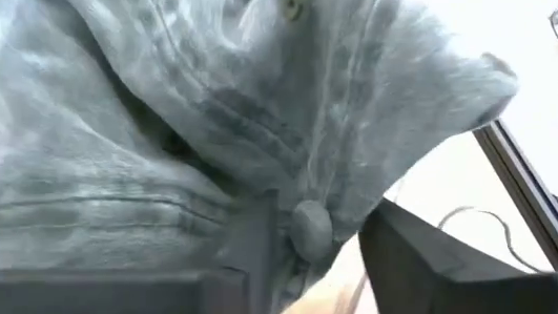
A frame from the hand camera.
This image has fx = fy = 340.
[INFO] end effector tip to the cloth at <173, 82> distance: 6 cm
